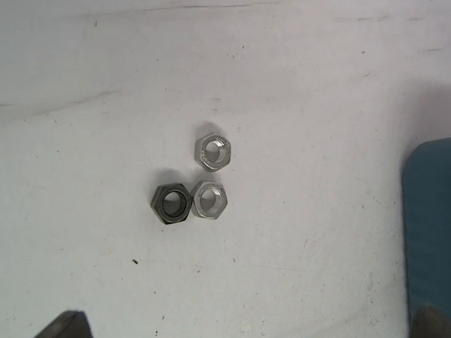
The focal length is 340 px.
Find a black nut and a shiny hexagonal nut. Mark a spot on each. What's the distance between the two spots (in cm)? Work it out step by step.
Black nut: pixel (167, 189), depth ~ 22.5 cm
Shiny hexagonal nut: pixel (211, 146), depth ~ 24.9 cm
Difference across the image ~ 3.7 cm
Depth difference = 24.9 - 22.5 = 2.4 cm
Total distance = sqrt(difference across the image**2 + depth difference**2) = sqrt(3.7**2 + 2.4**2) = 4.4 cm
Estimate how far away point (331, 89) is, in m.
0.31
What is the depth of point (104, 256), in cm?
21.1
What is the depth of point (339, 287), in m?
0.29
